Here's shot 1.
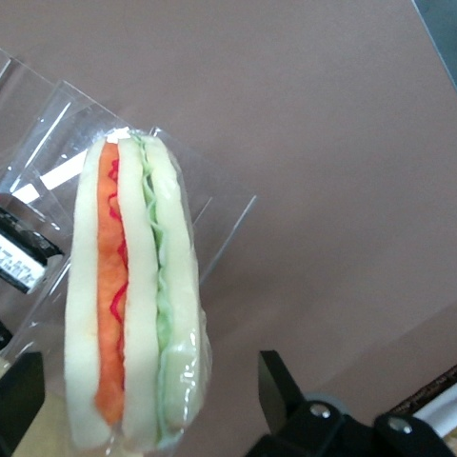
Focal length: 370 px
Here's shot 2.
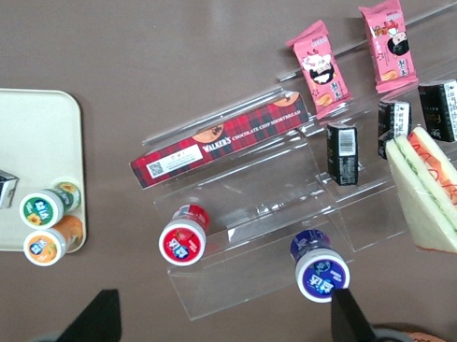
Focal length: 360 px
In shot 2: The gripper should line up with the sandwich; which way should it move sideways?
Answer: right
